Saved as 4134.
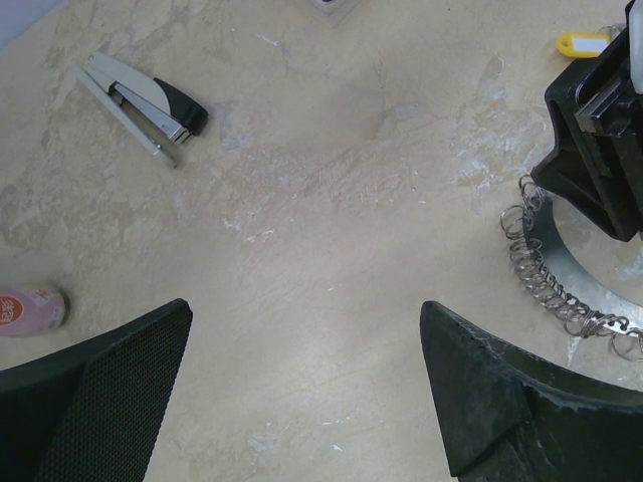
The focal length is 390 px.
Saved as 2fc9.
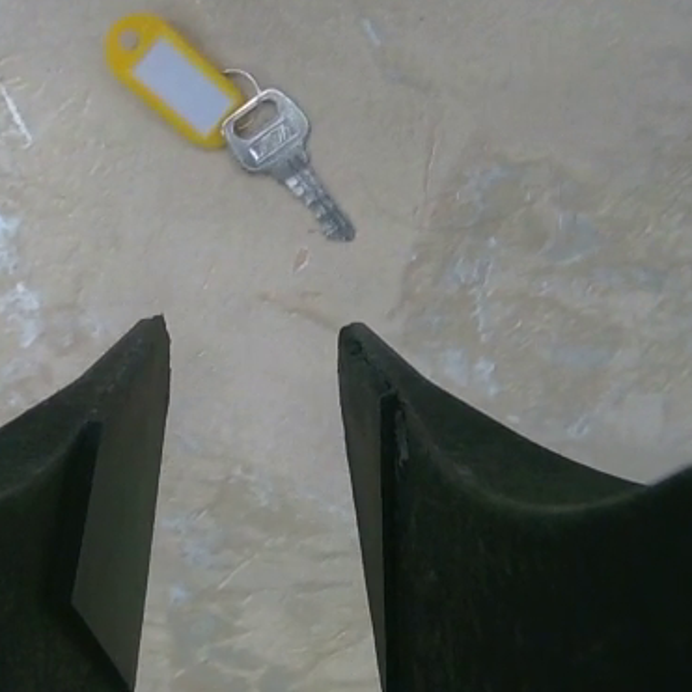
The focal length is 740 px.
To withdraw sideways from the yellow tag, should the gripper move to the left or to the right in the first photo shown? left
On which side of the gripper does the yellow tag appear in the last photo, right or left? left
